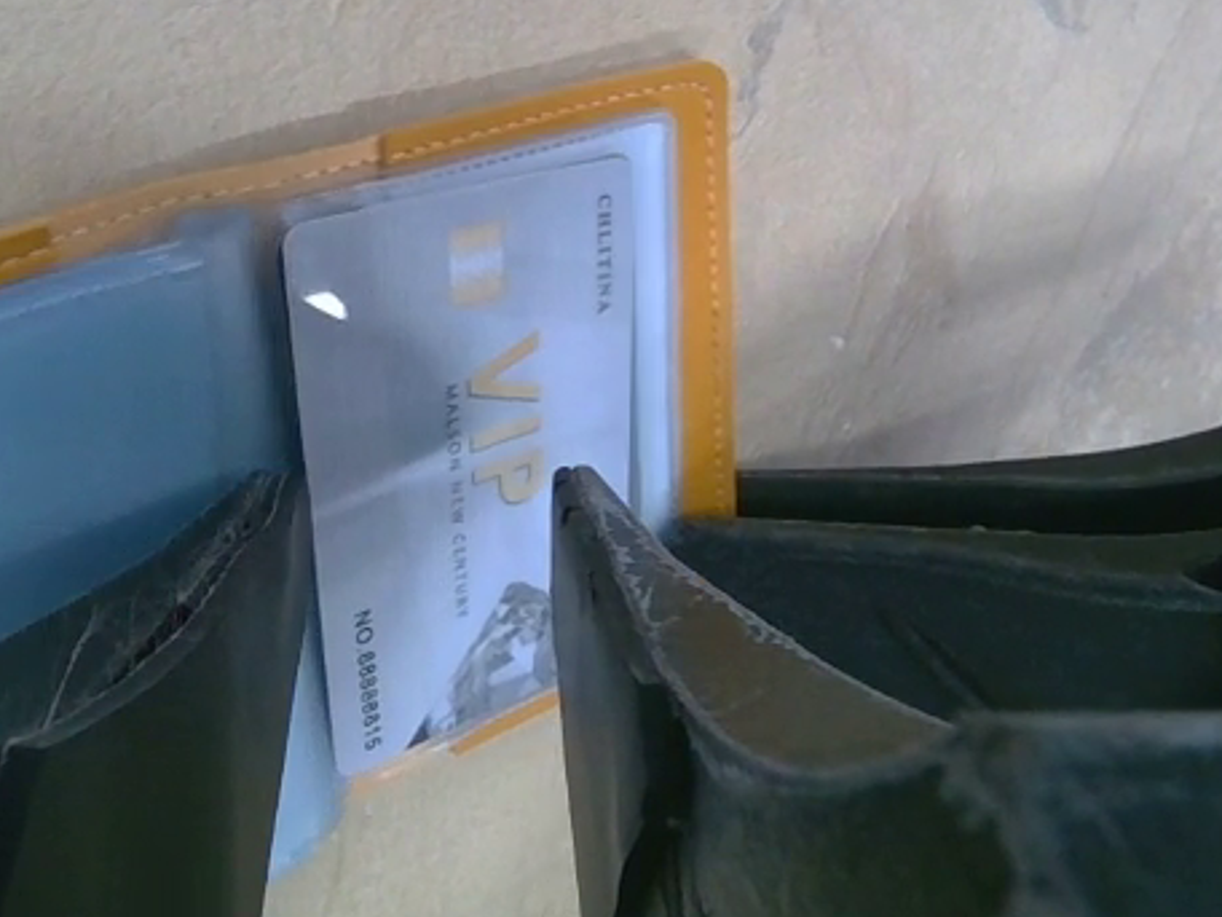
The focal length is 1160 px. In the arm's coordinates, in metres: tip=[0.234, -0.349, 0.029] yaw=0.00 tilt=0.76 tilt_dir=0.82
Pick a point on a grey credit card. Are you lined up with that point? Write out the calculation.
Grey credit card: pixel (464, 282)
Going straight down, the gripper lands at: (388, 466)
Offset right in the picture ≈ 0.012 m
Offset up in the picture ≈ 0.024 m
Picture right, in the arm's axes = (cos(yaw), sin(yaw)) = (cos(0.00), sin(0.00)) = (1.000, 0.000)
Picture up, in the arm's axes = (-sin(yaw), cos(yaw)) = (0.000, 1.000)
Move = offset right * picture right + offset up * picture up = 0.012 * (1.000, 0.000) + 0.024 * (0.000, 1.000) = (0.012, 0.024) m
Goal = tip + move = (0.234, -0.349) + (0.012, 0.024) = (0.246, -0.325) m
Distance to move = sqrt(0.012^2 + 0.024^2) = 0.027 m
Lined up (within 0.02 m)? 0.027 >= 0.02, so no
